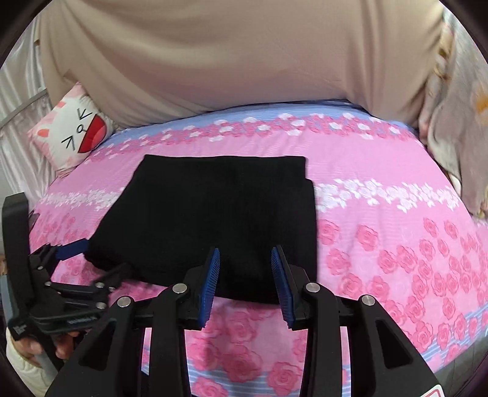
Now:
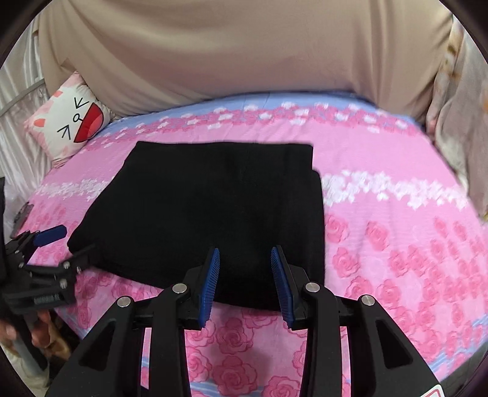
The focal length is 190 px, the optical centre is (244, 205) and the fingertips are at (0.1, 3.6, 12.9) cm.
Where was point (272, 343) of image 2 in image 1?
[274, 332]
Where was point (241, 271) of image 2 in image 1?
[244, 270]
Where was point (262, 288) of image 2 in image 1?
[263, 285]
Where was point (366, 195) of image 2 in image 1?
[357, 201]
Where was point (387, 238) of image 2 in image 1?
[377, 239]
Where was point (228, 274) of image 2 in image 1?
[229, 273]
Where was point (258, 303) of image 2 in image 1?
[260, 297]
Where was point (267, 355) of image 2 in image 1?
[270, 344]
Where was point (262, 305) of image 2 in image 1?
[263, 300]
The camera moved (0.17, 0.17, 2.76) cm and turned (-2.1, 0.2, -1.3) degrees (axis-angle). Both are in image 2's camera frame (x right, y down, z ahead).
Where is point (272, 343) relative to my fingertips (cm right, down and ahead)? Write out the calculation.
In image 1: (274, 332)
Lens distortion: too large to triangulate
Depth by eye: about 12.6 cm
Right of the camera: about 2.3 cm
Down from the camera: about 11.4 cm
From the fingertips = (right, down, depth) - fingertips = (2.3, 11.4, 12.6) - (0.1, 3.6, 12.9) = (2.2, 7.8, -0.3) cm
Would the fingertips close on that exact spot? no
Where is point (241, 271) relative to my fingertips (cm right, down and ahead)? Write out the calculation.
In image 1: (244, 270)
Lens distortion: small
With the camera's turn undone = (244, 270) rotated by (2.1, -0.2, 1.3) degrees = (242, 262)
Shift in y = 262 - 271 = -9 px, too small to triangulate
Depth by eye: about 15.2 cm
Right of the camera: about -0.3 cm
Down from the camera: about 5.5 cm
From the fingertips = (right, down, depth) - fingertips = (-0.3, 5.5, 15.2) - (0.1, 3.6, 12.9) = (-0.4, 1.9, 2.3) cm
Would the fingertips close on that exact spot? no
